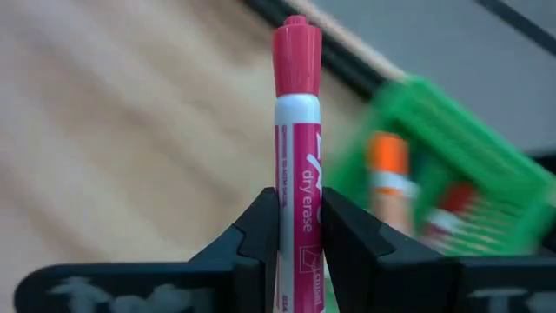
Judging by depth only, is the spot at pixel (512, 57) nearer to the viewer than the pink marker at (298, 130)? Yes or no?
No
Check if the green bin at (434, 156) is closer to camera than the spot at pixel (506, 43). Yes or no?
Yes
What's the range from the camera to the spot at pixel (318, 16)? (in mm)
Approx. 225 millimetres
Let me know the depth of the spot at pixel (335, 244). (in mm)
Approx. 85 millimetres
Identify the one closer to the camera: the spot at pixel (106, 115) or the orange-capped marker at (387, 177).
The orange-capped marker at (387, 177)
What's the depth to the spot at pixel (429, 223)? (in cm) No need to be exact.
Approx. 20 centimetres
